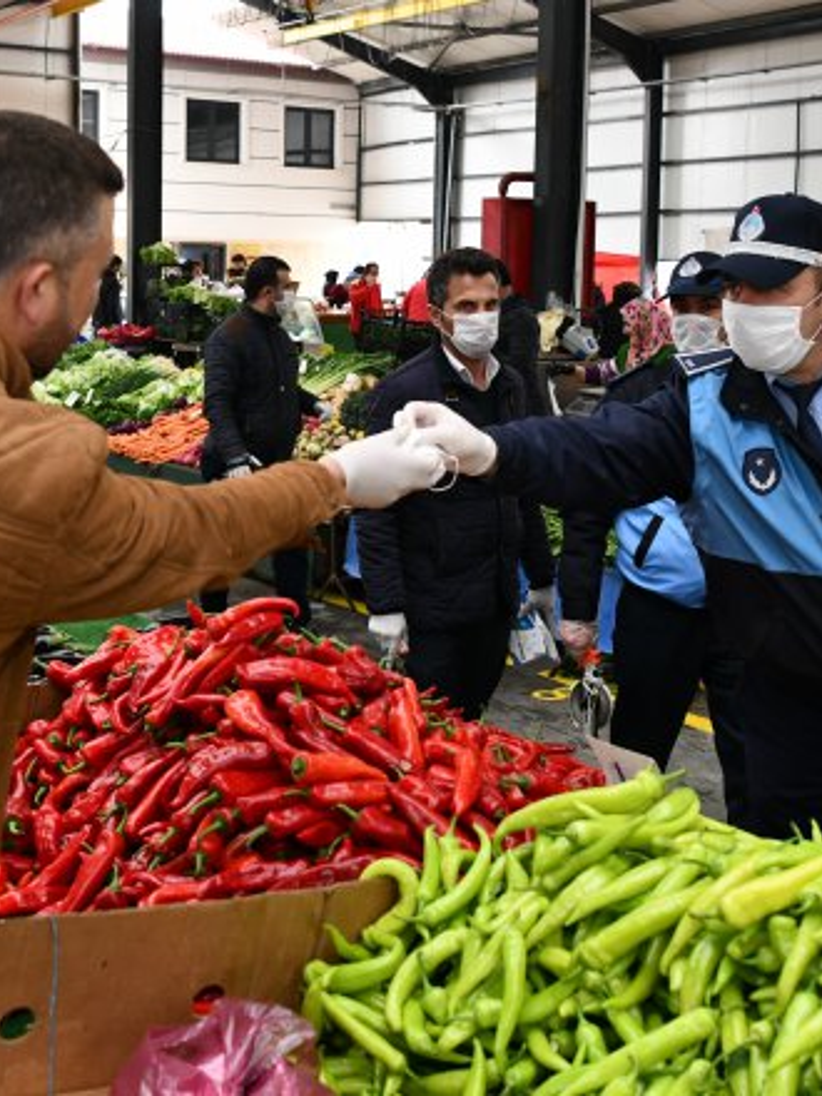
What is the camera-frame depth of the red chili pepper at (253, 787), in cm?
358.4
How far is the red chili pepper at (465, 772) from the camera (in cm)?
359.7
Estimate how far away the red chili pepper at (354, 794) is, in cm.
348.2
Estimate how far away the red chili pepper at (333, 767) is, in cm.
352.9
